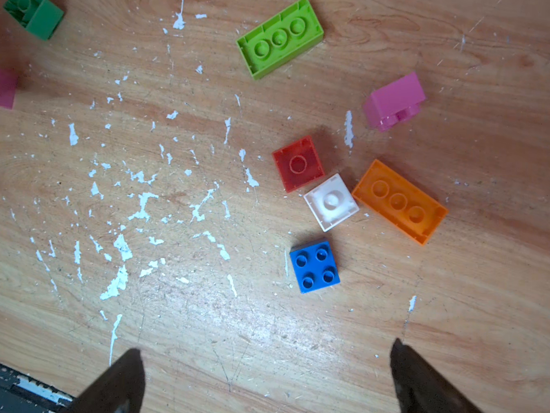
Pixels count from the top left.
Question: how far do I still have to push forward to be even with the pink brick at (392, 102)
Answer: It's 13.8 centimeters.

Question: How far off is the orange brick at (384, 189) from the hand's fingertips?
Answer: 16.0 centimeters away.

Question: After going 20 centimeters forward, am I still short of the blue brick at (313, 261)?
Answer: No

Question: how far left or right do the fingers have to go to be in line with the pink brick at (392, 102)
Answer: 8.5 centimeters to the right to line up with the pink brick at (392, 102).

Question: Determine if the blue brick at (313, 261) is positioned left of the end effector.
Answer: No

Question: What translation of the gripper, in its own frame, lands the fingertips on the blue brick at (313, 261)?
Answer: The hand-frame displacement from the fingertips to the blue brick at (313, 261) is 3.4 centimeters to the right, 4.4 centimeters down and 11.1 centimeters forward.

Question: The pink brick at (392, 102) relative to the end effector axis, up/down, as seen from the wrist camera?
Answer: Move 6.2 centimeters up.

